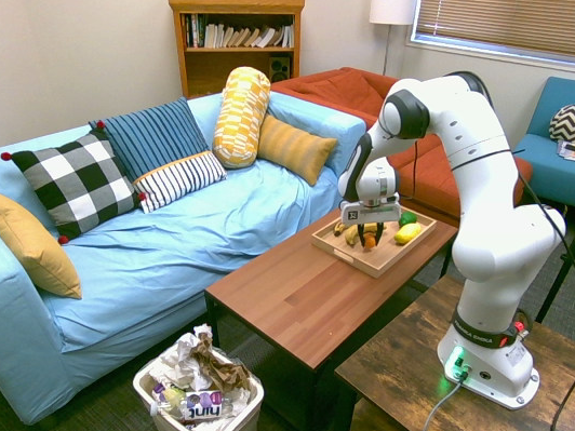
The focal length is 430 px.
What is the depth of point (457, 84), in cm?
87.5
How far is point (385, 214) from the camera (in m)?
1.426
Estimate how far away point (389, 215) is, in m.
1.429
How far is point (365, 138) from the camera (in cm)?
112.4
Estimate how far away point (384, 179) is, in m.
1.247
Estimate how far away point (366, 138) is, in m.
1.119
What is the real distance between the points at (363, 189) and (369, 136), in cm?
17.6
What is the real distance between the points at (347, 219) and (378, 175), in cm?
22.8
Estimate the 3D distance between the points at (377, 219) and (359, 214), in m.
0.067
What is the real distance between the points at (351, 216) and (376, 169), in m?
0.213
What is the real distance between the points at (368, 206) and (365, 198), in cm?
14.5
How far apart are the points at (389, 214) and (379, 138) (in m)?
0.391
